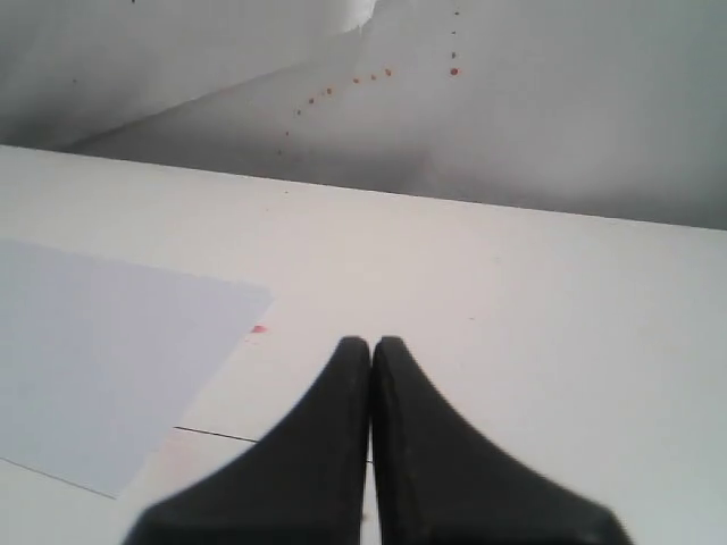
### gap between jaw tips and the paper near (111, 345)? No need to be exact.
around 0.37 m

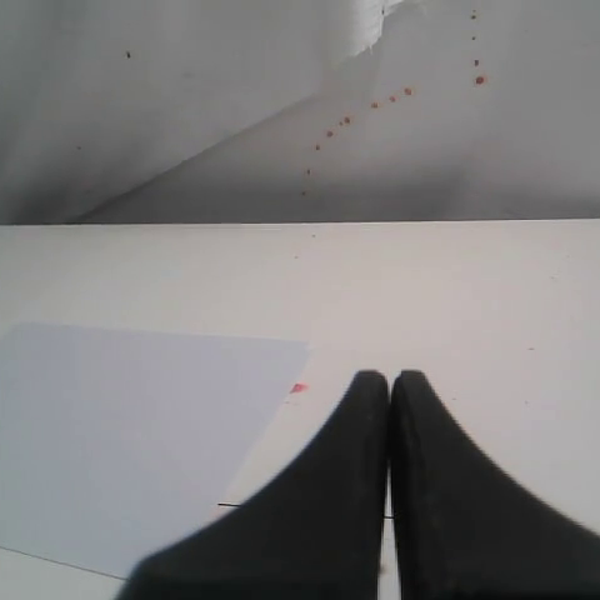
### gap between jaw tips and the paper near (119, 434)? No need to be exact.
around 0.38 m

